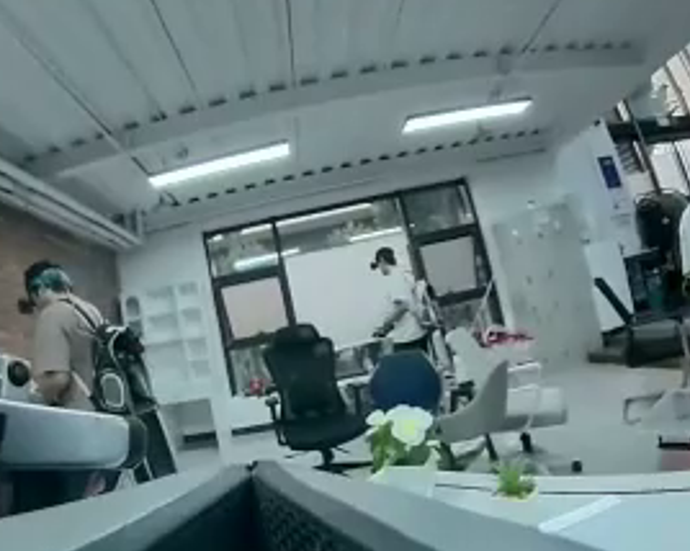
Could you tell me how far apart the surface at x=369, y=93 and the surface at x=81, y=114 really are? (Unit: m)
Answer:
2.21 m.
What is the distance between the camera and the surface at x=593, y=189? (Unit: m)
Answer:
4.85 m.
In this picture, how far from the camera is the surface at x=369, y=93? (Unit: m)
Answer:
2.91 m.
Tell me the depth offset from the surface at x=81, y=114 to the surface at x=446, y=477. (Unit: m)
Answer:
-1.66 m.
